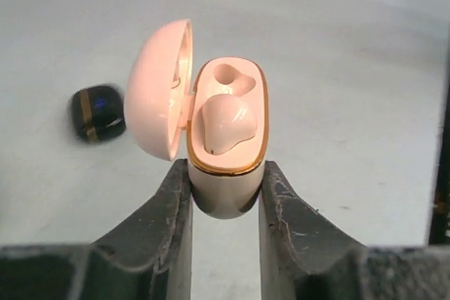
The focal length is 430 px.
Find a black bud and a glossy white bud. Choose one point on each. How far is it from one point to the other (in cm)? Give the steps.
Black bud: pixel (97, 112), depth ≈ 33.0 cm
Glossy white bud: pixel (224, 123), depth ≈ 11.3 cm
Difference across the image ≈ 10.7 cm
Depth difference = 33.0 - 11.3 = 21.7 cm
Distance = √(difference across the image² + depth difference²) = √(10.7² + 21.7²) = 24.2 cm
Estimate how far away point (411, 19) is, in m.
0.447
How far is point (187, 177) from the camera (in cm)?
12.4
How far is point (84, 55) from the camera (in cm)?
41.0
